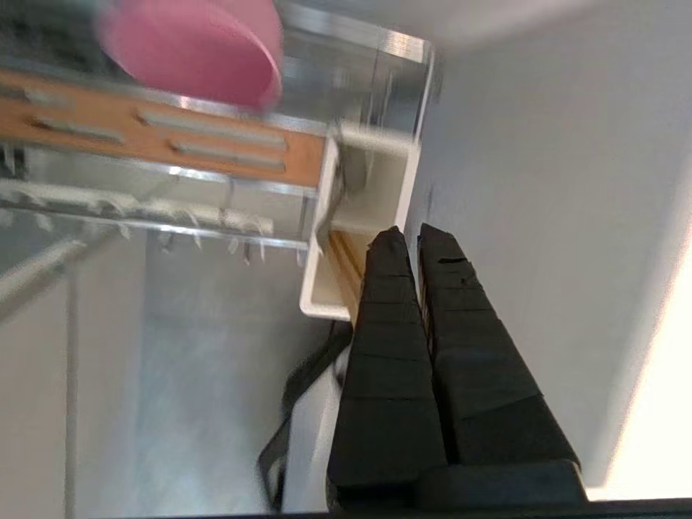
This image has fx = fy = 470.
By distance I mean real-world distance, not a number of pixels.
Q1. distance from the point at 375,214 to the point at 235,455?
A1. roughly 90.0 cm

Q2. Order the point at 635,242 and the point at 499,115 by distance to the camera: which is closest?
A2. The point at 635,242 is closer.

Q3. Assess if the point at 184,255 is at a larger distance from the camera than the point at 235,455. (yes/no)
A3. no

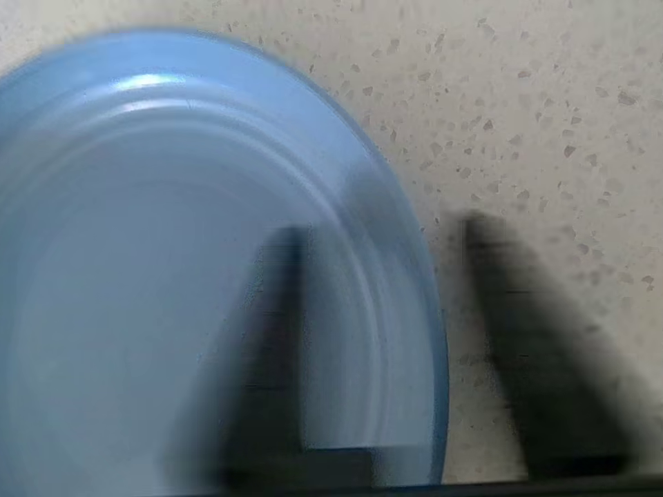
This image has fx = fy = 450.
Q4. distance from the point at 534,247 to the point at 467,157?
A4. roughly 3.5 cm

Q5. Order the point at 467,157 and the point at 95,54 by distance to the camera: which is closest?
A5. The point at 467,157 is closer.

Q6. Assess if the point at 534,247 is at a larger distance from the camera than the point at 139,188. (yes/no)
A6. no

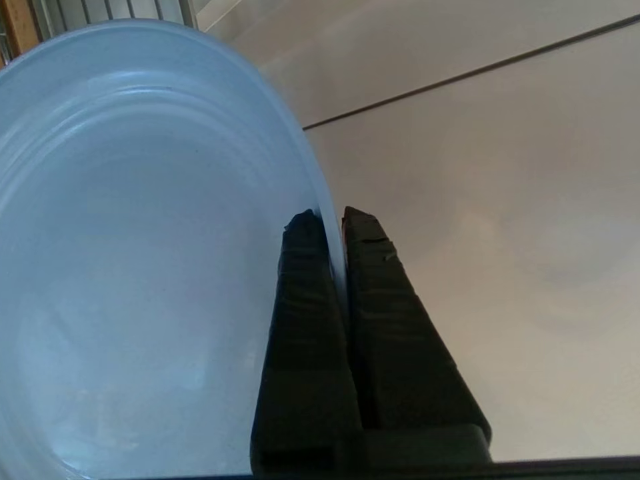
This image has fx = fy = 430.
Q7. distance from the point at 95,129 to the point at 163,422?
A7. roughly 13.4 cm

